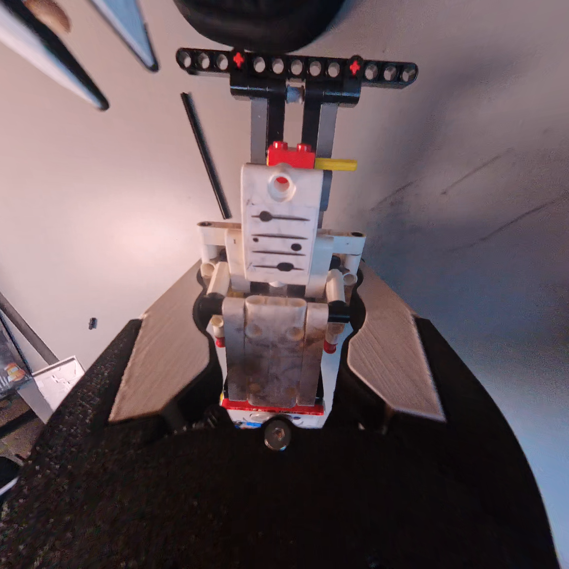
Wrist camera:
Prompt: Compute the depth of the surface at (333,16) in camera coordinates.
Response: Approximately 5.4 inches.

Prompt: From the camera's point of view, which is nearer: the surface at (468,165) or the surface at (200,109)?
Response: That's the surface at (468,165).

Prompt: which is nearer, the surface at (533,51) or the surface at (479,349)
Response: The surface at (533,51), I think.

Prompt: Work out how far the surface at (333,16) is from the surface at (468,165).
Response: Close to 4.6 inches.

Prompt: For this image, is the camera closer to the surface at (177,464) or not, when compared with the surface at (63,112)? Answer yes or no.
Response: yes

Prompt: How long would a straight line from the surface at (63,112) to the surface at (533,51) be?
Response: About 13.7 inches.

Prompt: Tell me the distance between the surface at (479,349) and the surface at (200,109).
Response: ~10.4 inches

